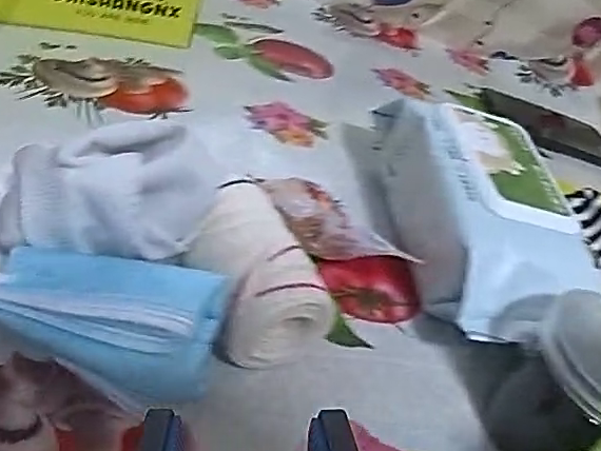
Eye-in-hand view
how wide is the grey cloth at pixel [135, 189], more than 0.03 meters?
yes
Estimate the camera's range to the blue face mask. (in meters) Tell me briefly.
Maybe 0.206 meters.
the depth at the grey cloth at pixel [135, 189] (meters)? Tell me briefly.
Roughly 0.228 meters from the viewpoint.
